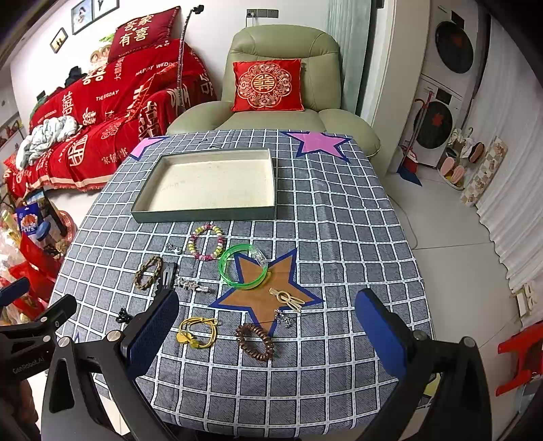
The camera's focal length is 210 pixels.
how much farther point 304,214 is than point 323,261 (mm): 64
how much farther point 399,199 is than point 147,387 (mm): 1085
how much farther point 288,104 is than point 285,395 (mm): 786
